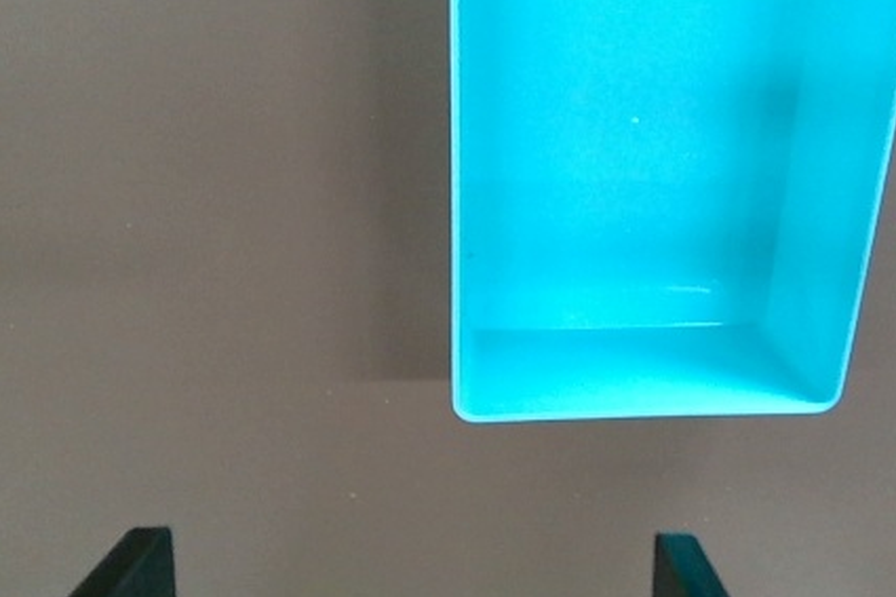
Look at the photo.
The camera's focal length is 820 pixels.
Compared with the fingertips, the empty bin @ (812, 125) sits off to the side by 9.0 in to the right.
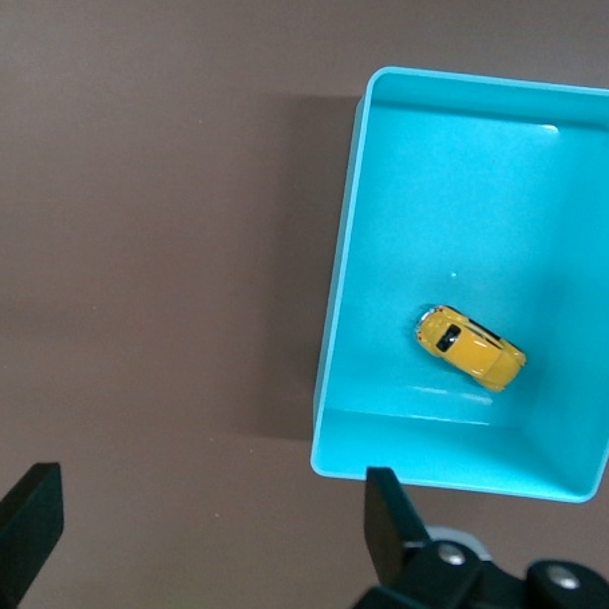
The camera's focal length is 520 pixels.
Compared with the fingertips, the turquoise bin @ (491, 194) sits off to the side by 9.1 in to the right.
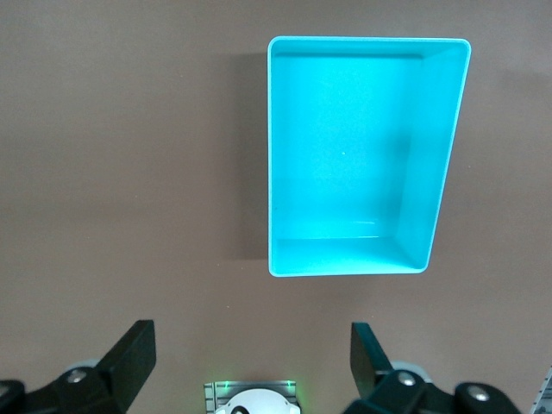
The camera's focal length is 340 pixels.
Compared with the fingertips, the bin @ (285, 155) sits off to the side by 1.1 in to the right.
